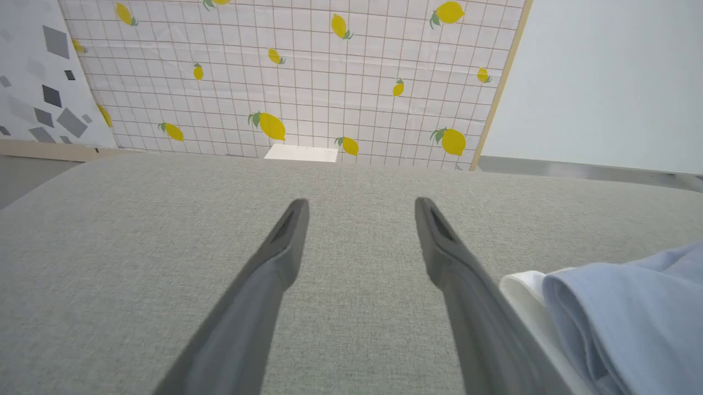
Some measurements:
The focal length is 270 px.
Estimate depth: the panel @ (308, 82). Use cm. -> approx. 78.7 cm
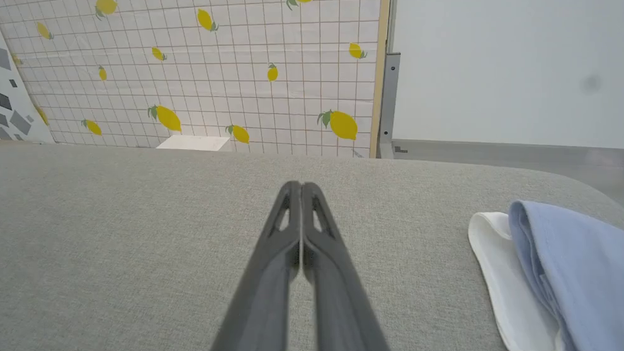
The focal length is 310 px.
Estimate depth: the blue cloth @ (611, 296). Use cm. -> approx. 21.4 cm
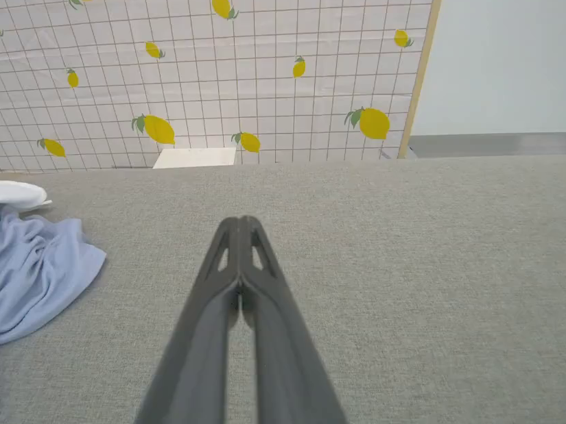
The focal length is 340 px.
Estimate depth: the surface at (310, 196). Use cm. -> approx. 37.8 cm
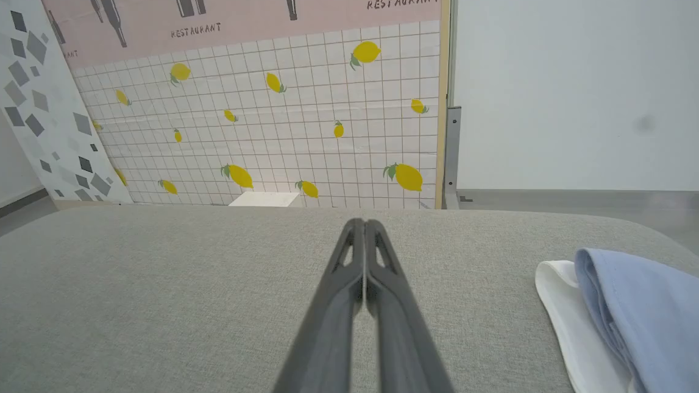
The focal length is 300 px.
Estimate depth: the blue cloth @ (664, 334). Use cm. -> approx. 18.7 cm
